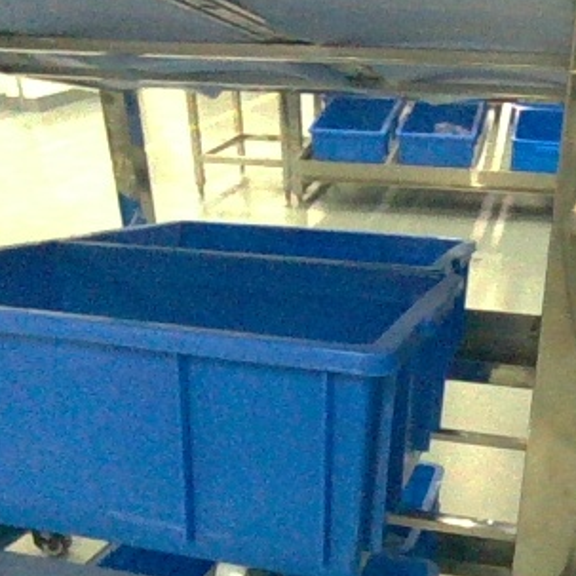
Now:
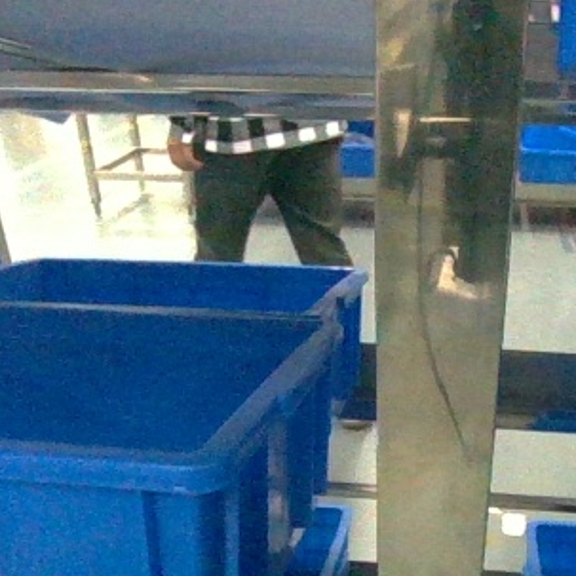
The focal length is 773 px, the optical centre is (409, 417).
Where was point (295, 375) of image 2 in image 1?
[433, 306]
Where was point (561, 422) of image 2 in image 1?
out of view
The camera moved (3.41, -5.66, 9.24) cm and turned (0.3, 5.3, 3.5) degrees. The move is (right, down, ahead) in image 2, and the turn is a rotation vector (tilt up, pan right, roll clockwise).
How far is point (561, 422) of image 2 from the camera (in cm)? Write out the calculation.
Match in image 1: out of view, so can't triangulate
Estimated depth ≈ 104.5 cm
